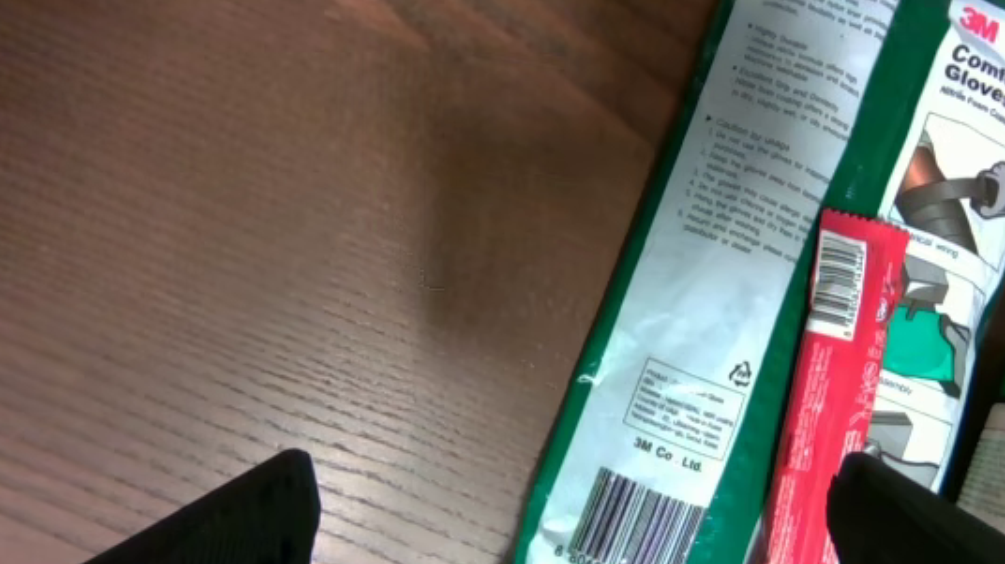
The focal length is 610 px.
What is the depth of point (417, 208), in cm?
19.4
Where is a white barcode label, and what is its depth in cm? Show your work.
Pixel: (840, 250)
Endpoints: (830, 336), (843, 237)
Apparent size = sqrt((843 - 830)^2 + (336 - 237)^2) = 100 px
Actual size: about 3.2 cm
Distance from the camera = focal length * actual size / apparent size = 610 * 3.2 / 100 = 19.5 cm
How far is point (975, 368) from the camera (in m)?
0.220
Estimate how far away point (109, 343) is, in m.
0.182
